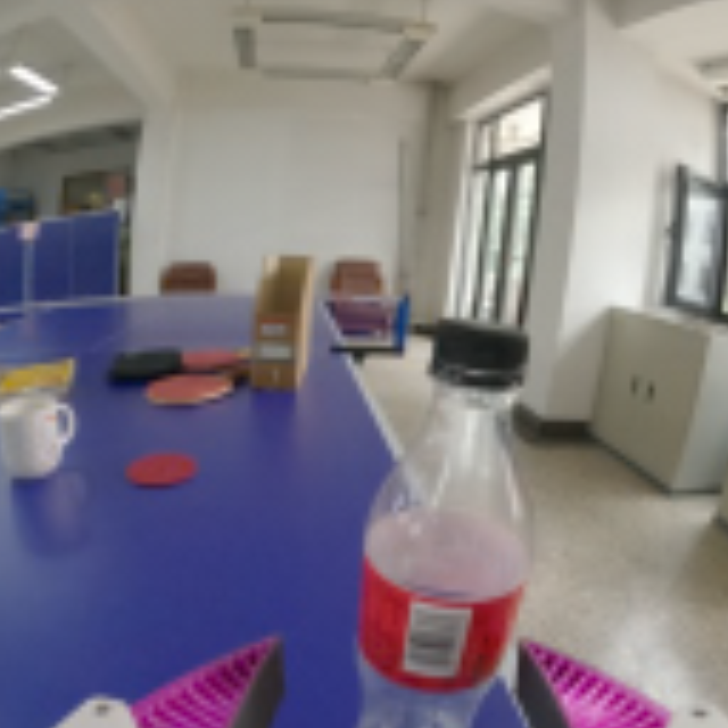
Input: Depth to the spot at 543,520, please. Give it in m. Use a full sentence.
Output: The depth of the spot at 543,520 is 2.060 m.
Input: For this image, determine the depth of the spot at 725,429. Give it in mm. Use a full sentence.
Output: The camera sees the spot at 725,429 at a depth of 2246 mm.
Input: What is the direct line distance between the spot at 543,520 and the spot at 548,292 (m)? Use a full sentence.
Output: The spot at 548,292 lies at a distance from the spot at 543,520 of about 1.648 m.
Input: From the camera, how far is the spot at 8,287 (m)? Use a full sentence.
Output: The spot at 8,287 has a depth from the camera of 5.635 m.
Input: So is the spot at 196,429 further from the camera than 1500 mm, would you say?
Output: no
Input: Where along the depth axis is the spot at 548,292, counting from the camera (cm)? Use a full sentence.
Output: The distance from the camera to the spot at 548,292 is 312.7 cm.
